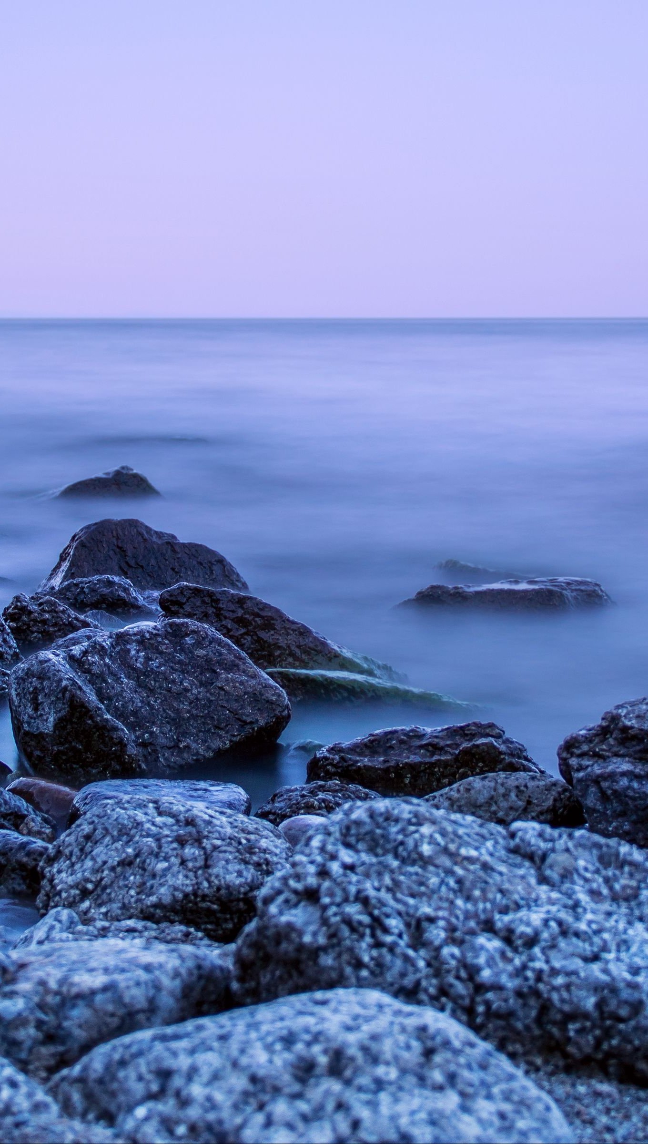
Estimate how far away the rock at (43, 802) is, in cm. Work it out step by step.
Edge pixels: (11, 784), (66, 829)
True size ≈ 32.8 cm
Size in pixels = √((66 − 11)² + (829 − 784)²) = 71 px
Focal length ≈ 1040 px
Depth = focal length × true size / size in pixels = 1040 × 32.8 / 71 = 480.5 cm
